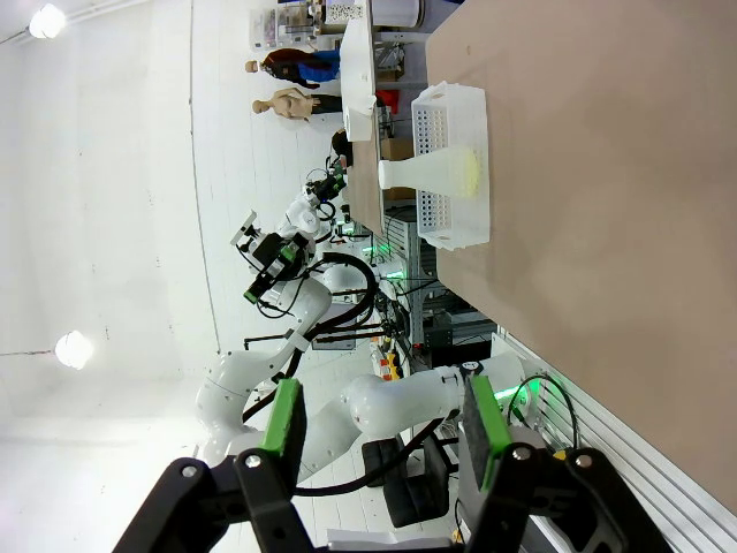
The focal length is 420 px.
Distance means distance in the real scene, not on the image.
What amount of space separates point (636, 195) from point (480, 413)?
0.342 m

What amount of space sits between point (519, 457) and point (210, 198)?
5036 mm

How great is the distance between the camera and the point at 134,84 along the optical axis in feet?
13.043

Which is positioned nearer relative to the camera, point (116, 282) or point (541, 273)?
point (541, 273)

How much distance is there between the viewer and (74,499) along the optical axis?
2.722 metres

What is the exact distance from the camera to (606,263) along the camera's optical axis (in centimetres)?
40.8

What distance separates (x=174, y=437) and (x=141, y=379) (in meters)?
1.333

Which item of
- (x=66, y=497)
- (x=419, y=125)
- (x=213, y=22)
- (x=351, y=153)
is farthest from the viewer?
(x=213, y=22)

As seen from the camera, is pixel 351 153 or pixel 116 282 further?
pixel 116 282

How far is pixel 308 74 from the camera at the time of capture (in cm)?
420.6

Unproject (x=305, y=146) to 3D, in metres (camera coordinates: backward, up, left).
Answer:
(-4.830, 1.656, 0.779)

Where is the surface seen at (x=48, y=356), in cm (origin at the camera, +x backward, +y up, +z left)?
(-422.6, -95.2, 418.7)

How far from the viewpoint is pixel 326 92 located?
467.3 centimetres

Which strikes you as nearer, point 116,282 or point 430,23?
point 430,23

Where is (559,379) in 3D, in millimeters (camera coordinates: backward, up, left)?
(-743, -188, -369)

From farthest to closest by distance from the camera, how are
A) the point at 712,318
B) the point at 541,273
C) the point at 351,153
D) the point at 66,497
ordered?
the point at 66,497, the point at 351,153, the point at 541,273, the point at 712,318

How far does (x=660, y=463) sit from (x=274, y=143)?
4.933 metres

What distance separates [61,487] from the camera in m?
2.805

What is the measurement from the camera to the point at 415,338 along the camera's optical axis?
194.1 cm

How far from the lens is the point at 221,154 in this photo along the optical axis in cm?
455.7

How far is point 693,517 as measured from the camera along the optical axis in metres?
0.372

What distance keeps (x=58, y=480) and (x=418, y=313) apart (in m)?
3.811

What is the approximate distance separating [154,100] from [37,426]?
160.23 inches
